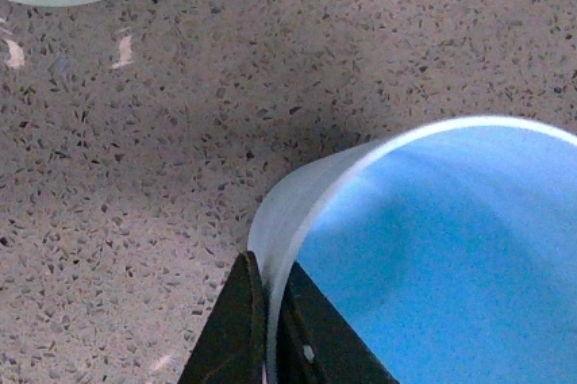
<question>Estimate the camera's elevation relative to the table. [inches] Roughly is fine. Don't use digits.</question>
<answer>Seven inches</answer>
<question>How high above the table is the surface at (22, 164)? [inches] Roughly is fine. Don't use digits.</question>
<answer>Zero inches</answer>
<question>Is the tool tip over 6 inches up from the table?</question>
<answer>No</answer>
